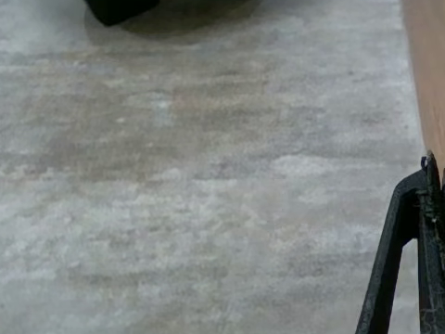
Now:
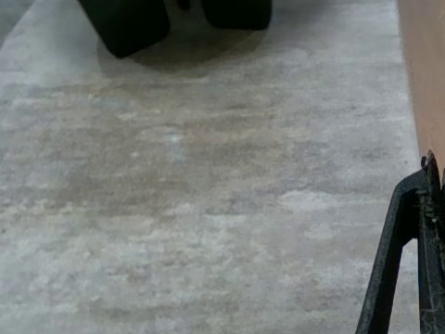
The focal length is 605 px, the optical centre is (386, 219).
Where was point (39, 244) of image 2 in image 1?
[17, 210]
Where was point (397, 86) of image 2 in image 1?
[396, 52]
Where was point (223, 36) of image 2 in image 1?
[216, 5]
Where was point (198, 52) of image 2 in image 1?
[190, 20]
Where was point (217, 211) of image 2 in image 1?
[206, 175]
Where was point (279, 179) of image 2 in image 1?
[272, 144]
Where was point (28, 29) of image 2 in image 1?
out of view
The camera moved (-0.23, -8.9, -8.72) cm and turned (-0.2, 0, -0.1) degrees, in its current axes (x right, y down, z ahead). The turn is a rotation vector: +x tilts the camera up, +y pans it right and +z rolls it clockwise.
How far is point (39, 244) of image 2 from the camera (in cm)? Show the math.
Same point in image 1: (17, 210)
Lens distortion: small
Without the rotation = (17, 210) rotated by (0.2, 0, 0.1) degrees = (17, 207)
Parallax in y = 207 - 244 = -37 px
Pixels from centre = 207 - 219 = -12 px
Depth = (focal length · move down - pixels from centre · move ahead) / parallax = (605 · (-8.9) - (-12) · (-8.72)) / (-37) = (-5384.5 - 104.64) / (-37) = -5489.14 / (-37) = 148.4 cm
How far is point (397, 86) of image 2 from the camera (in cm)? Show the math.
Same point in image 1: (396, 52)
Lens distortion: small
Without the rotation = (396, 52) rotated by (0.2, 0, 0.1) degrees = (396, 50)
Parallax in y = 50 - 86 = -36 px
Pixels from centre = 50 - 219 = -169 px
Depth = (focal length · move down - pixels from centre · move ahead) / parallax = (605 · (-8.9) - (-169) · (-8.72)) / (-36) = (-5384.5 - 1473.68) / (-36) = -6858.18 / (-36) = 190.5 cm
